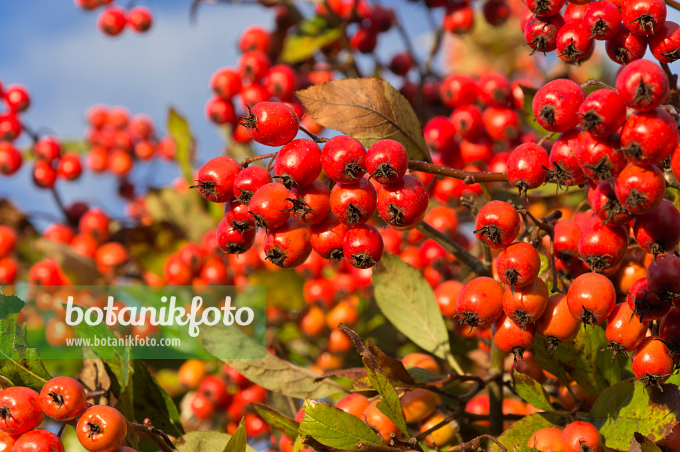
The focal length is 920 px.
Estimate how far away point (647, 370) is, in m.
0.24
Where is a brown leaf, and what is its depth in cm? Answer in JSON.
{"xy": [366, 112], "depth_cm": 27.8}
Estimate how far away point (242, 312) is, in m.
0.45
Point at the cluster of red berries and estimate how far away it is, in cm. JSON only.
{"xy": [310, 198], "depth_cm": 24.9}
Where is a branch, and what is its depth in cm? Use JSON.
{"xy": [457, 172], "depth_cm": 25.7}
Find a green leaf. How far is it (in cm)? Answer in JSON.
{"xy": [268, 366], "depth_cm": 31.3}
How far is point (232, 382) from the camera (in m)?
0.45
